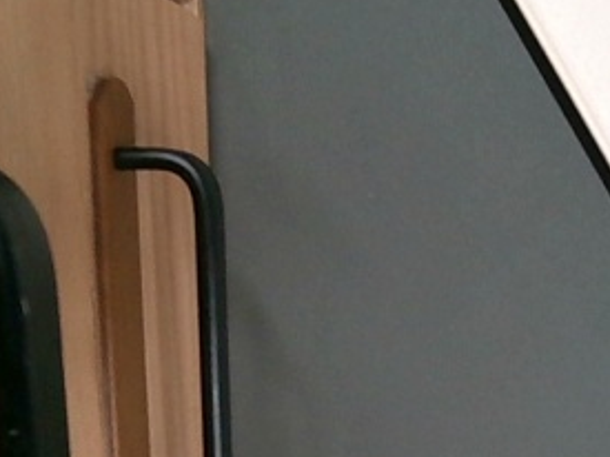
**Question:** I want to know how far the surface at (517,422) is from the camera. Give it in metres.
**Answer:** 0.394 metres

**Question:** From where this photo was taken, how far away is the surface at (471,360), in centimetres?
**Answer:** 39.5 centimetres

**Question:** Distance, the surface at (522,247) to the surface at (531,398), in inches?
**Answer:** 2.8 inches

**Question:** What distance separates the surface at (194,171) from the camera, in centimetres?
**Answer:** 26.4 centimetres

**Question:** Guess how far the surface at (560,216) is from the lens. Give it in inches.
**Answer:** 15.1 inches

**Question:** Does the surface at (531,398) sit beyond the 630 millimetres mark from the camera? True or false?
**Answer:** false

